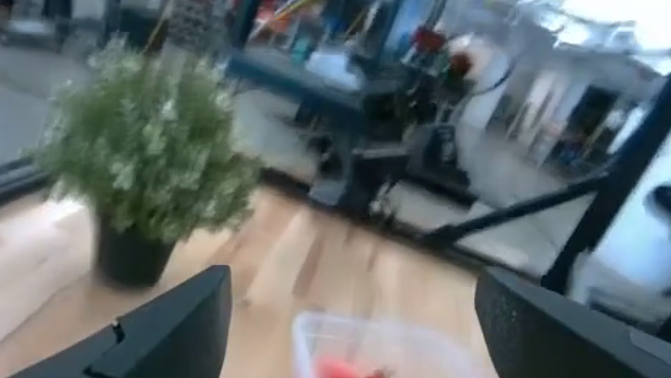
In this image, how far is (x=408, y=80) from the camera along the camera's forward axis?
1.958ft

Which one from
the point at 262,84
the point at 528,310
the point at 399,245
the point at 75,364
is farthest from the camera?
the point at 262,84

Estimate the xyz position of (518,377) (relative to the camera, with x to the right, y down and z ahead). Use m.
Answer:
(0.035, 0.036, 0.090)

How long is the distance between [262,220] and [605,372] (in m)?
0.574

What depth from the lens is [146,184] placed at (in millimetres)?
345

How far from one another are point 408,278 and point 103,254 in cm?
38.5

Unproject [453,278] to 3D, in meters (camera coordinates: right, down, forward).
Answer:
(0.168, 0.129, 0.677)

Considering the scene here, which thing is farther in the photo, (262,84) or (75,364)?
(262,84)

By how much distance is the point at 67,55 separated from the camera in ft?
10.486

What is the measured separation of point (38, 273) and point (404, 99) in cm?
44.8

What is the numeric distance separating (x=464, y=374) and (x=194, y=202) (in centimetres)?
30.3

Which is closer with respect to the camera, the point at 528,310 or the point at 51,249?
the point at 528,310

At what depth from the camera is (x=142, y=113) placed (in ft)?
1.164

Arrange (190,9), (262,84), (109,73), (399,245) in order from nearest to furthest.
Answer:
(109,73)
(399,245)
(262,84)
(190,9)

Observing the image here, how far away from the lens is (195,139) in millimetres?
357

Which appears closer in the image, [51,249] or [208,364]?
[208,364]

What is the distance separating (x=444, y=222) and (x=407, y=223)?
70mm

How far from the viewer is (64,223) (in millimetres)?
440

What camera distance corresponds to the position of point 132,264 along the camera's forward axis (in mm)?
390

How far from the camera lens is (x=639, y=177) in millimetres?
701

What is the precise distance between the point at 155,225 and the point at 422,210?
53.6 cm

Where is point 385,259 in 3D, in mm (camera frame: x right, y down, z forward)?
(68, 99, 652)

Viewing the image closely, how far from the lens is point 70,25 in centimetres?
324.8
